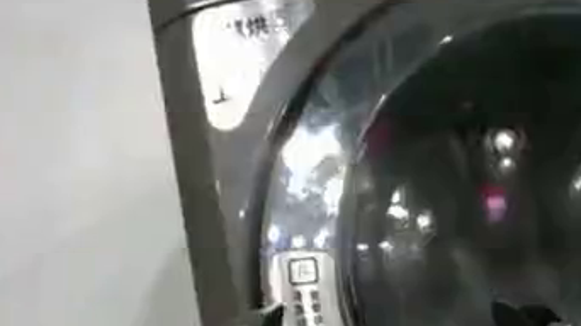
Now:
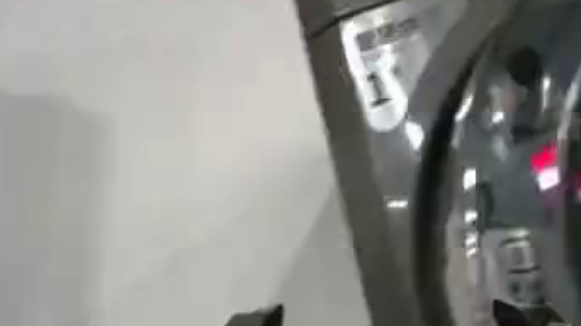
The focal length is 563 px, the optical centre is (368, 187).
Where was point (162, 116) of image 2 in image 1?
[32, 105]
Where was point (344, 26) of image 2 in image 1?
[194, 19]
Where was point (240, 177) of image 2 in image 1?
[114, 175]
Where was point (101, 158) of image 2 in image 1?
out of view
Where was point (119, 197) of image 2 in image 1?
out of view
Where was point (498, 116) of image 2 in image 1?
[337, 121]
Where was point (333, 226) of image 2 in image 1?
hidden
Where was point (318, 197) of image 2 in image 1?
hidden
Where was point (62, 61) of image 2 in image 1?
out of view
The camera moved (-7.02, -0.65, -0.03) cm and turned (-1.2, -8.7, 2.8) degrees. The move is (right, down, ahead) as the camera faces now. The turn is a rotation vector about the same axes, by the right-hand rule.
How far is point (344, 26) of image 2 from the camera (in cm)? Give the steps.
Same point in image 1: (194, 19)
Lens distortion: small
Without the rotation = (194, 19) rotated by (1.2, 8.7, -2.8) degrees = (275, 19)
Parallax in x = 275 - 344 = -69 px
Pixels from centre = 275 - 368 = -93 px
Depth = (focal length * move right - pixels from centre * move ahead) / parallax = (563 * (-7.02) - (-93) * (-0.03)) / (-69) = (-3952.26 - 2.79) / (-69) = -3955.05 / (-69) = 57.3 cm
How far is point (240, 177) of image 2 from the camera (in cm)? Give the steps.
Same point in image 1: (114, 175)
Lens distortion: small
Without the rotation = (114, 175) rotated by (1.2, 8.7, -2.8) degrees = (210, 174)
Parallax in x = 210 - 240 = -30 px
Pixels from centre = 210 - 368 = -158 px
Depth = (focal length * move right - pixels from centre * move ahead) / parallax = (563 * (-7.02) - (-158) * (-0.03)) / (-30) = (-3952.26 - 4.74) / (-30) = -3957 / (-30) = 131.9 cm
